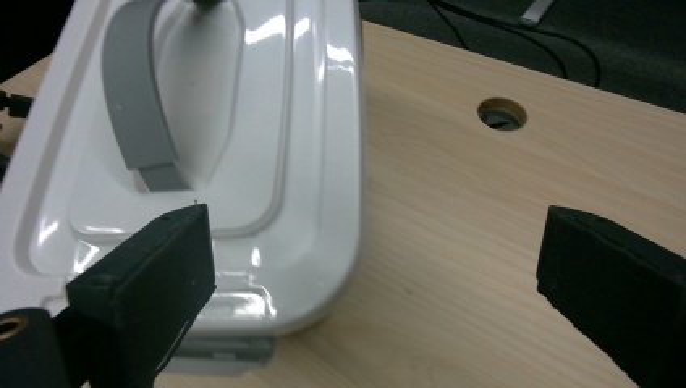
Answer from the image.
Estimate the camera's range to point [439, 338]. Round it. 0.25 m
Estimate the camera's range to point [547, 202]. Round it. 0.30 m
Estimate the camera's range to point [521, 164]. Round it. 0.33 m
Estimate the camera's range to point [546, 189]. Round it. 0.31 m
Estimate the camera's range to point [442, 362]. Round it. 0.24 m
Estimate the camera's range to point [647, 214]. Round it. 0.29 m
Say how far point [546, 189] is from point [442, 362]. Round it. 0.18 m
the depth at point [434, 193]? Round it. 0.31 m
